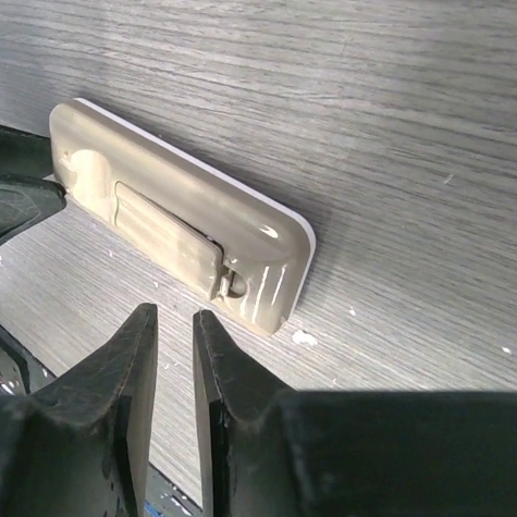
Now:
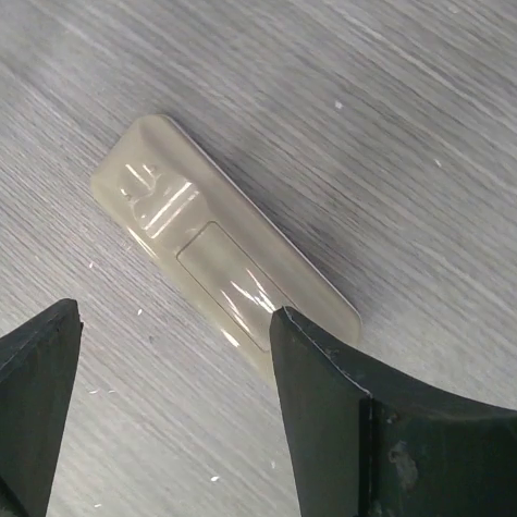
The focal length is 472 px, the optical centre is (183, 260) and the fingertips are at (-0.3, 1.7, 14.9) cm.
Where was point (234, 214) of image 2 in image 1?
[131, 167]
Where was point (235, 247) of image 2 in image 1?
[143, 199]
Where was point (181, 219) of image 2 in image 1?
[99, 189]
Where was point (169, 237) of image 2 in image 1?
[101, 210]
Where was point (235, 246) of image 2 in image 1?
[144, 197]
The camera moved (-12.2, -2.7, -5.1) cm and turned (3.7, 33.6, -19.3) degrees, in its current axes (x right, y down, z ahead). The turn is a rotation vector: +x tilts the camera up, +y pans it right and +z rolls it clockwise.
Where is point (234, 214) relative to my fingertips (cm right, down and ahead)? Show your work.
Match in image 1: (131, 167)
Lens distortion: small
With the camera's turn undone = (131, 167) rotated by (-3.7, -33.6, 19.3) degrees = (-158, 109)
Disparity in x = -158 - 234 = -392 px
Pixels from centre = -158 - 183 = -341 px
Depth = (focal length · move right - pixels from centre · move ahead) / disparity = (472 · (-12.2) - (-341) · (-5.1)) / (-392) = (-5758.4 - 1739.1) / (-392) = -7497.5 / (-392) = 19.1 cm
Right of the camera = (x - centre x) · depth / focal length = (234 - 183) · 19.1 / 472 = 2.1 cm
Down from the camera = (y - centre y) · depth / focal length = (214 - 260) · 19.1 / 472 = -1.9 cm
Offset = (right, down, depth) - fingertips = (2.1, -1.9, 19.1) - (-0.3, 1.7, 14.9) = (2.4, -3.6, 4.2) cm
Is that point where the fingertips would close? no
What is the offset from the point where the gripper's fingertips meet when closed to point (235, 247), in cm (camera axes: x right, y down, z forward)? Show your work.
Match in image 1: (143, 199)
Lens distortion: small
With the camera's turn undone = (143, 199) rotated by (-3.7, -33.6, 19.3) degrees = (-157, 152)
Disparity in x = -157 - 235 = -392 px
Pixels from centre = -157 - 183 = -340 px
Depth = (focal length · move right - pixels from centre · move ahead) / disparity = (472 · (-12.2) - (-340) · (-5.1)) / (-392) = (-5758.4 - 1734) / (-392) = -7492.4 / (-392) = 19.1 cm
Right of the camera = (x - centre x) · depth / focal length = (235 - 183) · 19.1 / 472 = 2.1 cm
Down from the camera = (y - centre y) · depth / focal length = (247 - 260) · 19.1 / 472 = -0.5 cm
Offset = (right, down, depth) - fingertips = (2.1, -0.5, 19.1) - (-0.3, 1.7, 14.9) = (2.4, -2.2, 4.2) cm
Is that point where the fingertips would close? no
